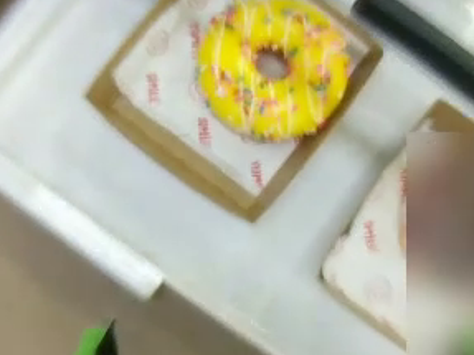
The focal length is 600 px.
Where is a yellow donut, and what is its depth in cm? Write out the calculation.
Location: (263, 108)
Endpoints: (199, 69), (347, 69)
Size in pixels = 347 - 199 = 148 px
Physical size ≈ 9.2 cm
Distance from the camera = focal length × physical size / size in pixels = 600 × 9.2 / 148 = 37.3 cm
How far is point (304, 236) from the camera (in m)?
0.381
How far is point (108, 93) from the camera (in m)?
0.364
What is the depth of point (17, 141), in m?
0.365
